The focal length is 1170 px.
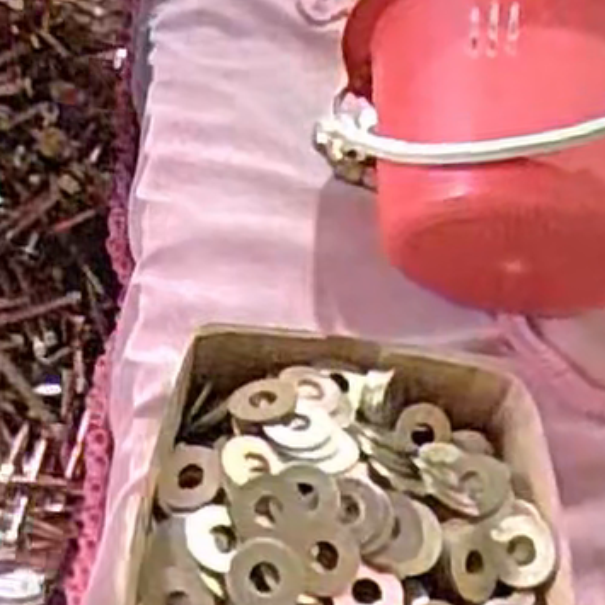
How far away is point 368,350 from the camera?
0.455 m

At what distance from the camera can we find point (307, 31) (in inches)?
26.11

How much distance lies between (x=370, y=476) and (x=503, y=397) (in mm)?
78

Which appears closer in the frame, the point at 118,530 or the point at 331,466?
the point at 331,466

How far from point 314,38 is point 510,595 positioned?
354mm

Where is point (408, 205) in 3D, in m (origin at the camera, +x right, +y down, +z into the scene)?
(0.044, -0.041, 0.503)

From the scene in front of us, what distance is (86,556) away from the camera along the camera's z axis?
0.573 metres

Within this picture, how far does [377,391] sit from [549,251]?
0.106 meters

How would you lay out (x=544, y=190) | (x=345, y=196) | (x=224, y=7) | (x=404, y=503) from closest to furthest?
(x=404, y=503) < (x=544, y=190) < (x=345, y=196) < (x=224, y=7)

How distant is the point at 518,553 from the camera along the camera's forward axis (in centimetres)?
42.4

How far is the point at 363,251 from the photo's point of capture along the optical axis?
56.5cm

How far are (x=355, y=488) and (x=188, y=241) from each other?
197 millimetres

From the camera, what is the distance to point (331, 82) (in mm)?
633

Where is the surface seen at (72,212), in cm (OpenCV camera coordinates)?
(-18.9, -7.4, 95.1)

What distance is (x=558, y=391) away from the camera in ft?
1.773

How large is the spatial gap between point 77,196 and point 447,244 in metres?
0.508

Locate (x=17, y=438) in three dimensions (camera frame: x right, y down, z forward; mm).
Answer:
(-236, 113, 959)

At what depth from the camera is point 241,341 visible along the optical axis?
1.469 ft

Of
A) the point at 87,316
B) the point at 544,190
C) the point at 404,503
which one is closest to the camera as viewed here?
the point at 404,503

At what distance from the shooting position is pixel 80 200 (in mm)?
946

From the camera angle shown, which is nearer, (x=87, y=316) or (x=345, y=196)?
(x=345, y=196)

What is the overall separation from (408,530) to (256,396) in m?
0.073
